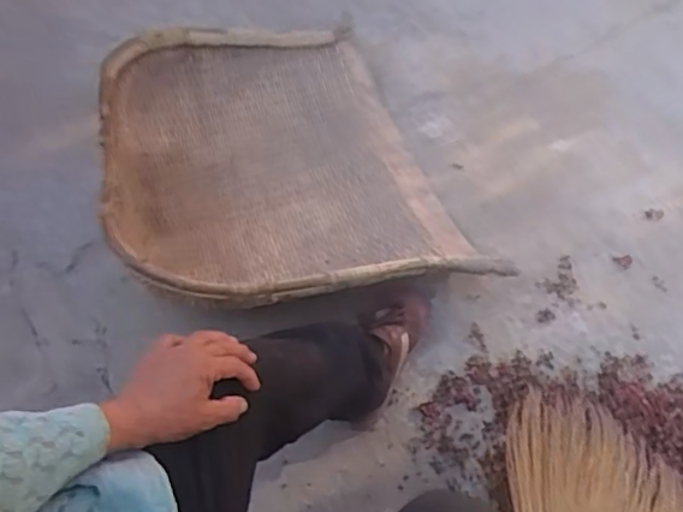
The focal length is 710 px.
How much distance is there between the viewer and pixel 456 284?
1072mm

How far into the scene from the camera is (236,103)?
50.58 inches

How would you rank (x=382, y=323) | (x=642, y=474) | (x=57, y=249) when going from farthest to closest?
(x=57, y=249) → (x=382, y=323) → (x=642, y=474)

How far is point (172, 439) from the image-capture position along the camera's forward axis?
1.951 ft

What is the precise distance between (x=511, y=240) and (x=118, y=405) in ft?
2.399

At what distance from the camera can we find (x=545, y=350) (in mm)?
1025

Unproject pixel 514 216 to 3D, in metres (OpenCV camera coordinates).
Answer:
(0.289, -0.065, 1.189)

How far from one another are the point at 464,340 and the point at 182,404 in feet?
1.777

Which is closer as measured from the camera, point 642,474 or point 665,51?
point 642,474

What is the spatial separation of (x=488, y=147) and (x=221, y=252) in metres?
0.478

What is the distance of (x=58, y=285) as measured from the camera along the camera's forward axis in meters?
1.150

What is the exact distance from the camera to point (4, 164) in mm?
1382

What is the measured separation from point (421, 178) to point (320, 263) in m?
0.234

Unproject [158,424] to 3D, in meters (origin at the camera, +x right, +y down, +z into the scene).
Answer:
(-0.149, 0.137, 0.578)

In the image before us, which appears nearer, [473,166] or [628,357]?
[628,357]

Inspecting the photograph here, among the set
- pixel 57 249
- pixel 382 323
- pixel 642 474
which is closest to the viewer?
pixel 642 474

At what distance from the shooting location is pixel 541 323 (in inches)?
41.23

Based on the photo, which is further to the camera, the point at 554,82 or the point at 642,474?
the point at 554,82

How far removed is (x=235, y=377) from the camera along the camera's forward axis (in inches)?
25.40

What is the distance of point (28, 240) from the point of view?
123.4 cm

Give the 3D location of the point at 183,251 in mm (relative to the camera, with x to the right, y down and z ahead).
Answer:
(-259, -7, 1163)

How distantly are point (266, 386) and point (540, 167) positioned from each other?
67.2 cm

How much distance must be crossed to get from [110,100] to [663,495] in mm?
1027
